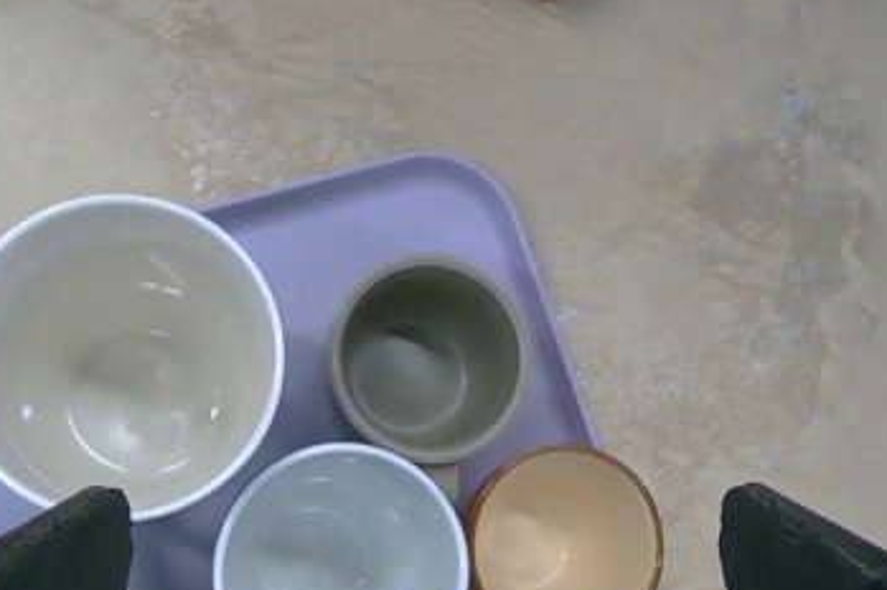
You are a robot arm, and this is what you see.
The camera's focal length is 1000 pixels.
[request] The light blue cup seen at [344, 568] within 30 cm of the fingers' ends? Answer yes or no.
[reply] yes
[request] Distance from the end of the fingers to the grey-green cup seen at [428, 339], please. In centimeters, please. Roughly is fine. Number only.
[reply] 22
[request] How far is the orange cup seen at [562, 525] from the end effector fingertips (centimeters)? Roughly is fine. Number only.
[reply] 21
